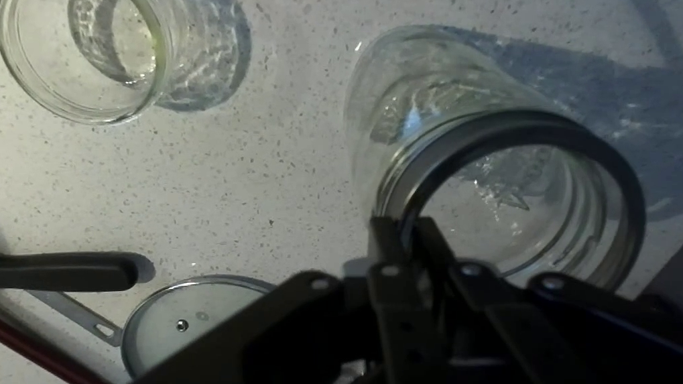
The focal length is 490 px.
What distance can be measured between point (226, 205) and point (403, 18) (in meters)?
0.179

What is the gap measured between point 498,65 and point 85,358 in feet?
1.381

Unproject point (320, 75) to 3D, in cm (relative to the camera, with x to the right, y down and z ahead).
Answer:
(-1.4, -7.6, 32.1)

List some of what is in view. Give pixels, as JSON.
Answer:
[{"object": "dark metal ring lid", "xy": [548, 133]}]

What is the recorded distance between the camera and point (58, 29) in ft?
0.969

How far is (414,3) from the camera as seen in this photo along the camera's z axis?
304 millimetres

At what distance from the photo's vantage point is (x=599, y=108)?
344mm

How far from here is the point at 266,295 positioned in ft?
0.376

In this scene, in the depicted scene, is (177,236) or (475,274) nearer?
(475,274)

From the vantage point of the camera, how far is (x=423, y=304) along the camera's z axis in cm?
10.8

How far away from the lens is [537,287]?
123 millimetres

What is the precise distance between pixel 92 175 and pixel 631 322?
34.0cm

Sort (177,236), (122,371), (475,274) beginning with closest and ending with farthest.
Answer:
(475,274), (177,236), (122,371)

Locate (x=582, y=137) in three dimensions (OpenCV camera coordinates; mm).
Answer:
(75, -17, 161)

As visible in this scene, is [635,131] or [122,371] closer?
[635,131]

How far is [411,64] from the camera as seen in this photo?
0.912 ft

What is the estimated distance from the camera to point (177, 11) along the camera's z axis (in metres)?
0.297
